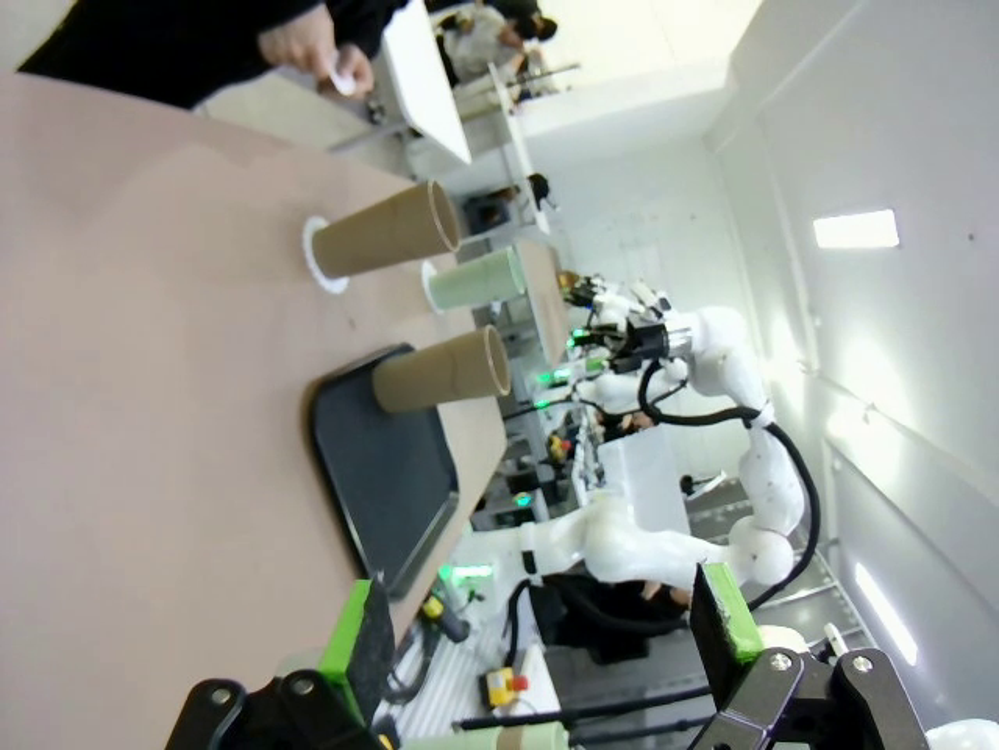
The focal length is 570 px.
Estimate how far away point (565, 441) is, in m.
2.744
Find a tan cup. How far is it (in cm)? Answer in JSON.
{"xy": [465, 366], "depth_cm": 66.2}
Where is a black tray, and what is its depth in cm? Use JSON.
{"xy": [386, 467], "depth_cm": 68.7}
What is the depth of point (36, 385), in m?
0.261
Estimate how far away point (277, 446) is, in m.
0.494
